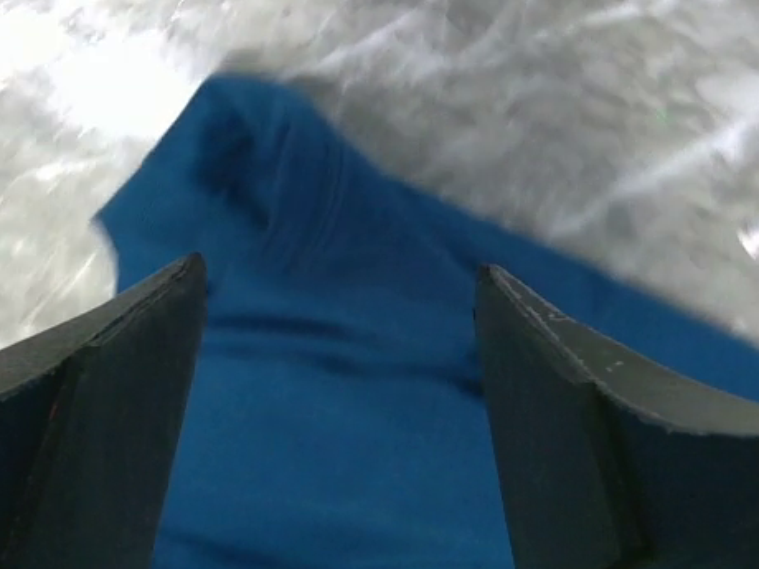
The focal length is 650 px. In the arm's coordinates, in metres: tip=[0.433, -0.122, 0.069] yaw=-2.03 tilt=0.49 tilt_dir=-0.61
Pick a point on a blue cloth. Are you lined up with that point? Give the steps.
Blue cloth: pixel (319, 426)
Going straight down, the gripper lands at: (332, 185)
Gap right in the image ≈ -0.006 m
Gap up in the image ≈ -0.088 m
Image right, in the arm's axes = (cos(yaw), sin(yaw)) = (cos(-2.03), sin(-2.03)) = (-0.443, -0.896)
Image up, in the arm's axes = (-sin(yaw), cos(yaw)) = (0.896, -0.443)
Move = gap right × image right + gap up × image up = -0.006 × (-0.443, -0.896) + (-0.088) × (0.896, -0.443) = (-0.076, 0.044) m
Goal = tip + move = (0.433, -0.122) + (-0.076, 0.044) = (0.357, -0.078) m
Distance to move = √((-0.076)² + 0.044²) = 0.088 m
Lined up (within 0.02 m)? 0.088 ≥ 0.02, so no
